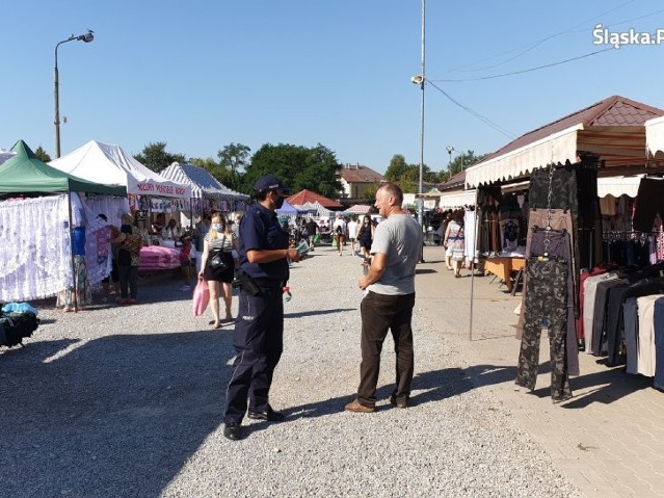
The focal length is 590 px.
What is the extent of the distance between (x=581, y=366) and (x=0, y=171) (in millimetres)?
10409

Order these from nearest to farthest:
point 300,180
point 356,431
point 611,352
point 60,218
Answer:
1. point 356,431
2. point 611,352
3. point 60,218
4. point 300,180

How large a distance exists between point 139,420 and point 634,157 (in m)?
5.11

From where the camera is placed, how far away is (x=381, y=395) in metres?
5.46

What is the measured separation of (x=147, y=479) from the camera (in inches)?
147

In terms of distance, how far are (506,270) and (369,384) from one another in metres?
7.68

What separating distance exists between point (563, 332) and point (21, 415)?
465 centimetres

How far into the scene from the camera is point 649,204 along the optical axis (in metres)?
7.55

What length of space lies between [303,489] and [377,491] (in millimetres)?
446

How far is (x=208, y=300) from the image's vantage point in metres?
9.17

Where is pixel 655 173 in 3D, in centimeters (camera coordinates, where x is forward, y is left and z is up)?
(745, -406, 95)

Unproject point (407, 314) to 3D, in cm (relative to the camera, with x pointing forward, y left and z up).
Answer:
(498, -64, -55)

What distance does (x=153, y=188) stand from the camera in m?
15.7

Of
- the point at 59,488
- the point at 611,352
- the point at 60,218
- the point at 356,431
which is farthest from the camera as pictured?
the point at 60,218

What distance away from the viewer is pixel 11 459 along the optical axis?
406 centimetres

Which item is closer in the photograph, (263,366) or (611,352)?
(263,366)

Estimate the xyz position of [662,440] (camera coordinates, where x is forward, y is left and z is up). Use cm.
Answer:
(426, -237, -137)

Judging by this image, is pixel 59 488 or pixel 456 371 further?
pixel 456 371

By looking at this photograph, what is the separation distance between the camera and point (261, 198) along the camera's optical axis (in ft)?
15.0

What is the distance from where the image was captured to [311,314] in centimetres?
1023

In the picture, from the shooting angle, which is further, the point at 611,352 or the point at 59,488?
the point at 611,352

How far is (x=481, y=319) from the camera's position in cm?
951

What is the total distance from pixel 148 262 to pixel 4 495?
11102mm
